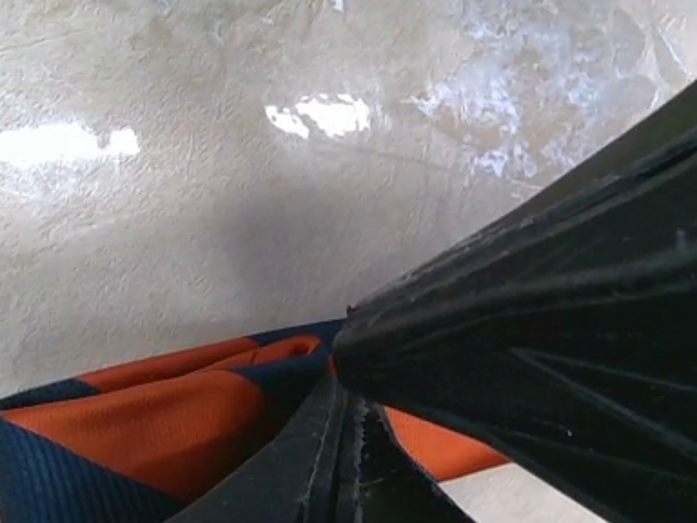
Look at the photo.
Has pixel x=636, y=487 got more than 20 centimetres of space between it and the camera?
no
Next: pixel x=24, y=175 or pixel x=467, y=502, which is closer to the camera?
pixel x=24, y=175
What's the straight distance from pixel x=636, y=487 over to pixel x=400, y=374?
around 3.9 centimetres
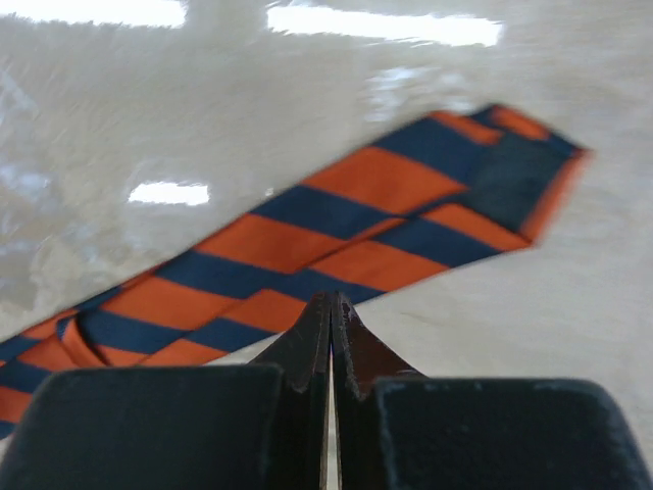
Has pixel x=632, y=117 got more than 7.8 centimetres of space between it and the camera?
yes
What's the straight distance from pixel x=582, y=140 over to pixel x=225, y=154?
around 15.6 centimetres
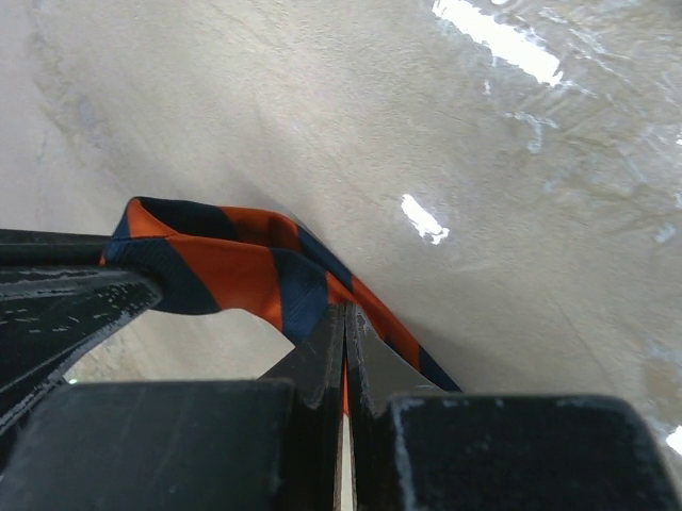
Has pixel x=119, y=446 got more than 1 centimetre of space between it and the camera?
yes
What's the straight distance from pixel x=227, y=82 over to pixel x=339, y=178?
around 6.4 centimetres
